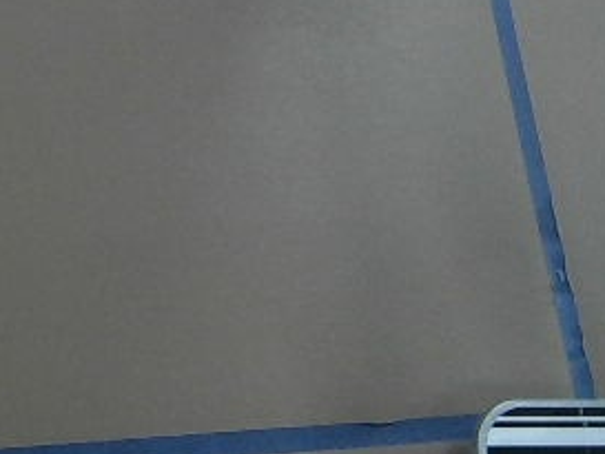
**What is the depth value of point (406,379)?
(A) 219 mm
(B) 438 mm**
(B) 438 mm

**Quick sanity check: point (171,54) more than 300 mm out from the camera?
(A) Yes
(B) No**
(A) Yes

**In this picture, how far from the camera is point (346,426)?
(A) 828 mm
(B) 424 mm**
(B) 424 mm

